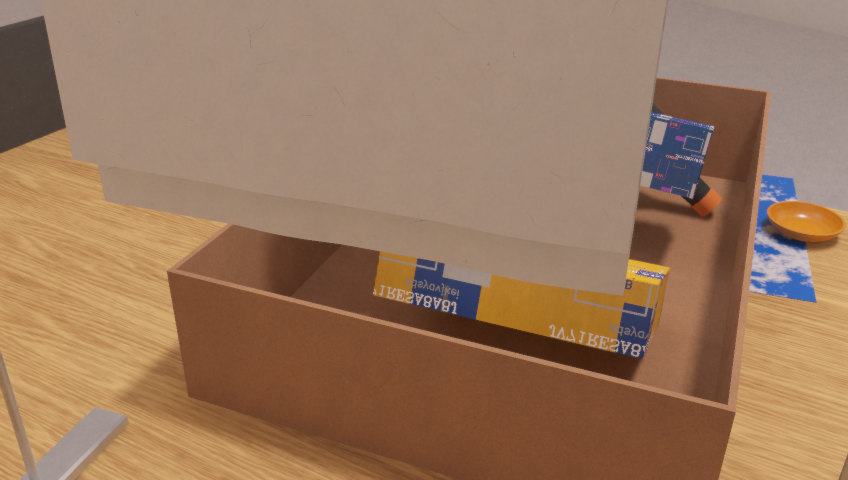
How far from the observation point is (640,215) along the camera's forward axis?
93.8cm

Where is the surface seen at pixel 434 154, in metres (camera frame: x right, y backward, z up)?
(0.004, -0.335, 0.035)

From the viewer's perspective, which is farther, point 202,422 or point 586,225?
point 202,422

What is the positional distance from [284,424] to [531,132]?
398 millimetres

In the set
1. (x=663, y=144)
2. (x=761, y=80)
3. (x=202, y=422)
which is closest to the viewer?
(x=202, y=422)

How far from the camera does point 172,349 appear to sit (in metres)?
0.720

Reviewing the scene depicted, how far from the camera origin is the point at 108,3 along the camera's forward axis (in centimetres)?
35.4

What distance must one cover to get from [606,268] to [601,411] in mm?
191

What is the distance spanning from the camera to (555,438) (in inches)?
21.14

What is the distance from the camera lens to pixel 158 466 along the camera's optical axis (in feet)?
1.965

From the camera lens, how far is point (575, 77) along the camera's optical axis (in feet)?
0.984

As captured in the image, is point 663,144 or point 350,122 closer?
point 350,122

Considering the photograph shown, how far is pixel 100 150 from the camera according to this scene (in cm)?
39.3

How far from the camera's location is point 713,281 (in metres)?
0.817

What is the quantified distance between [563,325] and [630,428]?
4.45 inches

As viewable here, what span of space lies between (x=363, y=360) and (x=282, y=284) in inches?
8.66

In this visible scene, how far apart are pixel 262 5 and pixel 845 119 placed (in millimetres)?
3023

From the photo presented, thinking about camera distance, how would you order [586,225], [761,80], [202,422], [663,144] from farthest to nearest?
1. [761,80]
2. [663,144]
3. [202,422]
4. [586,225]

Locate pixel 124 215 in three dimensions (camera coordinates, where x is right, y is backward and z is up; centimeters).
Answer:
(-34.1, -93.5, 2.8)

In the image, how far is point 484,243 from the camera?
14.31 inches

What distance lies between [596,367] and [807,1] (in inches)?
151.26

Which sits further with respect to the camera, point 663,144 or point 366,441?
point 663,144

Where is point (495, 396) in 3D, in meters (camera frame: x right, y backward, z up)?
(0.047, -0.540, -0.103)
